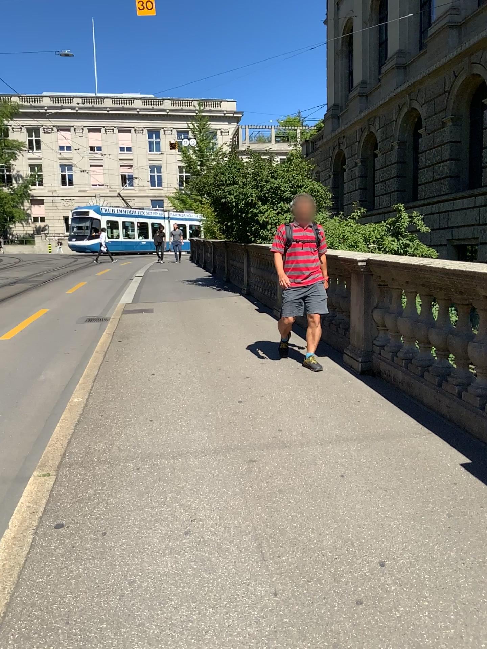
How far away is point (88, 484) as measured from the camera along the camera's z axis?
296cm

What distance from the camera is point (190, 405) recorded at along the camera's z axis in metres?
4.18

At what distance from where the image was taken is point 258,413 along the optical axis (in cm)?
401

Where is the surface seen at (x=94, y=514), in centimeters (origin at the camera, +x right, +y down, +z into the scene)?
(-74, 94, 265)

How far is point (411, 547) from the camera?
229 centimetres

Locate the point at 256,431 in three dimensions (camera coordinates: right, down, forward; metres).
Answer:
(0.08, 0.74, 3.68)

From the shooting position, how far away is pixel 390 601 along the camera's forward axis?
198 centimetres

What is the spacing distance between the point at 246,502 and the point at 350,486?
0.55 metres

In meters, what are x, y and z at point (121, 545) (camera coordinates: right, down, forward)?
(-0.54, 0.98, 2.38)

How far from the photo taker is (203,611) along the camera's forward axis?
1977 mm

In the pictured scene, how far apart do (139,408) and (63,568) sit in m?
1.88

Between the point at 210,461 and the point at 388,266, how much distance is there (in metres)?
2.13

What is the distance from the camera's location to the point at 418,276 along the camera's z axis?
3984 mm

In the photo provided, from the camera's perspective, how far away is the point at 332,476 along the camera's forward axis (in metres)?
2.95

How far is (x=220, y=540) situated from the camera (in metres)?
2.40

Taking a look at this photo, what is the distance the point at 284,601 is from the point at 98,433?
1996 mm

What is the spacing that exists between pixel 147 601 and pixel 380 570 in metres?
0.92
